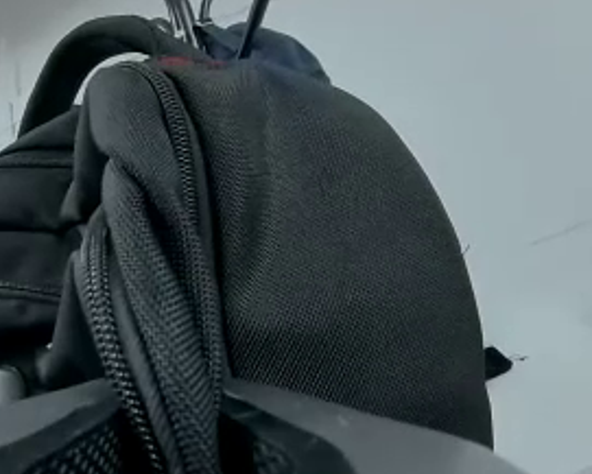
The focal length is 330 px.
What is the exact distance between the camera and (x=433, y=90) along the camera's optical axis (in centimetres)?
108.7

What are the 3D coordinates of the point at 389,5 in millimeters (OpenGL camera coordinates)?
(394, 819, -1099)

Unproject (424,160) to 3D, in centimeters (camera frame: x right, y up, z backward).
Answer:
(41.9, 23.6, -108.1)

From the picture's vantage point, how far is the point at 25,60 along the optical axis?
1.180 m

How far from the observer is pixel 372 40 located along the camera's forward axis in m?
1.101

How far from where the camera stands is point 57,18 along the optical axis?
3.869 ft

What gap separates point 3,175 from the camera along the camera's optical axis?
134mm

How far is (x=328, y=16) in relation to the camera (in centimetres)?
111.0

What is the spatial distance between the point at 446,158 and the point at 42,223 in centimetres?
115.4

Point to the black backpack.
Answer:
(330, 258)

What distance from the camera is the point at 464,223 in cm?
107.1

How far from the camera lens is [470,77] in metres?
1.079

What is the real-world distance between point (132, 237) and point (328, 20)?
51.26 inches
